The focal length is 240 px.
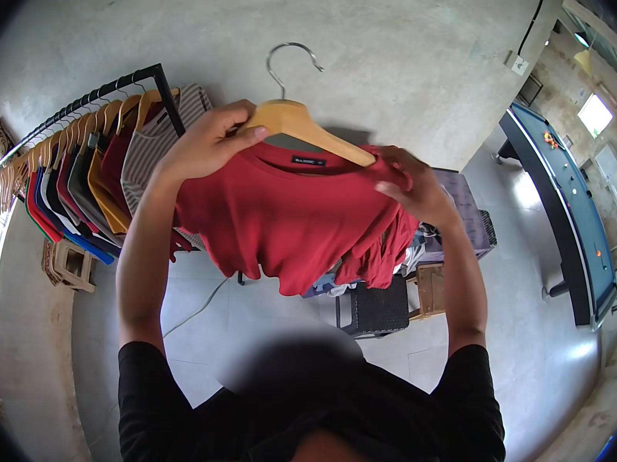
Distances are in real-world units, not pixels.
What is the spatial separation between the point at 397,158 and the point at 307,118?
0.149 meters

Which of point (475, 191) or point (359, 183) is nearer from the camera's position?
point (359, 183)

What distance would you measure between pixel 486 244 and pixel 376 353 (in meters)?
0.954

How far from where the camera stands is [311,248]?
0.590 m

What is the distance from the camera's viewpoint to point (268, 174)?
0.352m

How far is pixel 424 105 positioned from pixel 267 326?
4.710 ft

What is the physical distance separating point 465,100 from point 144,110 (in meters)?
1.216

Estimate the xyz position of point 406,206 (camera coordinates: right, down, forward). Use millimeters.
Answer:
(140, -35, 317)

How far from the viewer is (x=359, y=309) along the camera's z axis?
1046mm

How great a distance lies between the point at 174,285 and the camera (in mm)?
1401

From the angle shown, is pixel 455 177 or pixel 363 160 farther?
pixel 455 177

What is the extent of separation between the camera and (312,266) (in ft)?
2.254

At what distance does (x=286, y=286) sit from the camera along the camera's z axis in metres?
0.781

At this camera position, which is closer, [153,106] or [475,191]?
[153,106]

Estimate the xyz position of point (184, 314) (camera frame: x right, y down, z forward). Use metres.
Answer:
(-0.802, 0.539, 1.317)

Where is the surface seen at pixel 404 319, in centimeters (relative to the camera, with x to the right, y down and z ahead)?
(46.1, 42.8, 102.6)

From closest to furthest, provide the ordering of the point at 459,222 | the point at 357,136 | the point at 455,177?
1. the point at 459,222
2. the point at 357,136
3. the point at 455,177

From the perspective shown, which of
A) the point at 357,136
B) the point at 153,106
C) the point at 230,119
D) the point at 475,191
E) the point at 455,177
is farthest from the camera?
the point at 475,191

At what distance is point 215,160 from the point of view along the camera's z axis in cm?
23.9

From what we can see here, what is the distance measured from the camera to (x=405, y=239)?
864 mm

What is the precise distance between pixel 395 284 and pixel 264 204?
868mm

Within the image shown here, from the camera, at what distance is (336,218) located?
1.556 ft

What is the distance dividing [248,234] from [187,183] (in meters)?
0.216
